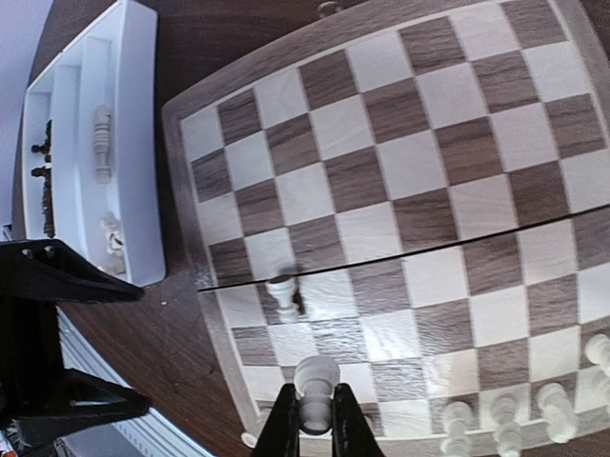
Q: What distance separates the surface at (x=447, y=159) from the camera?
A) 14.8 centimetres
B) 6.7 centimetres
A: A)
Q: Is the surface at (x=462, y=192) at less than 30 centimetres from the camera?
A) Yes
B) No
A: A)
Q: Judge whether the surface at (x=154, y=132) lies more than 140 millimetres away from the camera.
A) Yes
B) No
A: A)
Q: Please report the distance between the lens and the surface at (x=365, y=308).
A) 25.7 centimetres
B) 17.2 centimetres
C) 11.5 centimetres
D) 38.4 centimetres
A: B)
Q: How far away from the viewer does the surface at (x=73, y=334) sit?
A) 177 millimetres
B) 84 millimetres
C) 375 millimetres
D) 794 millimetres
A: C)
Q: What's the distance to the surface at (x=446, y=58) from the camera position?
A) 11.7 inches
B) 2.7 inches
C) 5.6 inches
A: C)
